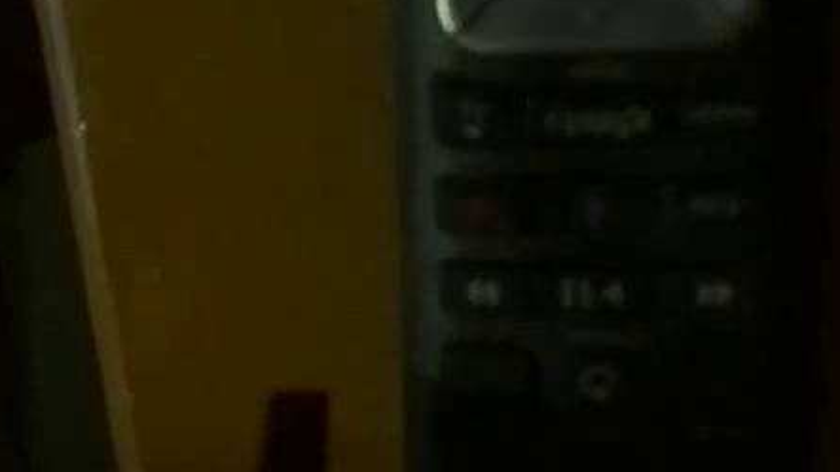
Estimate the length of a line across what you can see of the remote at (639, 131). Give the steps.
True size: about 3.8 cm
Opposite edges: (402, 136), (798, 129)
Size in the image = sqrt((798 - 402)^2 + (136 - 129)^2) = 396 px
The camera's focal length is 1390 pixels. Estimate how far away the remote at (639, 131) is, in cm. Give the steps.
Depth = focal length * true size / size in the image = 1390 * 3.8 / 396 = 13.3 cm
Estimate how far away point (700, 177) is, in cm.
13.6
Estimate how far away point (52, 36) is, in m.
0.188
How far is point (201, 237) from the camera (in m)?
0.192
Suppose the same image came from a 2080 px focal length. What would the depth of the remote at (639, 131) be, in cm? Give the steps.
Depth = focal length * true size / size in the image = 2080 * 3.8 / 396 = 20.0 cm
